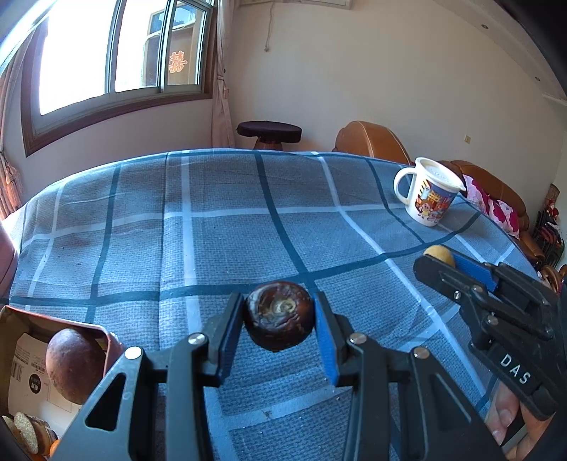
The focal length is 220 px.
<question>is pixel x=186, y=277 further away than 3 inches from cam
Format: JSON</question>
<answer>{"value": true}</answer>
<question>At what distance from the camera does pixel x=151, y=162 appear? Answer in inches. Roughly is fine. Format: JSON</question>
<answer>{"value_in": 10}</answer>
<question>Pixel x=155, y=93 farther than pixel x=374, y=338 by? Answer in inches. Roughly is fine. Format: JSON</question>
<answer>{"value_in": 38}</answer>
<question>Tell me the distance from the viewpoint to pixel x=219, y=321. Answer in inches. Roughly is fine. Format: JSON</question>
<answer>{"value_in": 4}</answer>
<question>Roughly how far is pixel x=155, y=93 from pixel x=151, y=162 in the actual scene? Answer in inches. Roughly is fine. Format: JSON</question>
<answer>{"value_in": 59}</answer>
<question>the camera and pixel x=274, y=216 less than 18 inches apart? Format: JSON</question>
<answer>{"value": true}</answer>
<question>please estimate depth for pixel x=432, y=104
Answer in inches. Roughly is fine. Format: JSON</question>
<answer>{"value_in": 61}</answer>
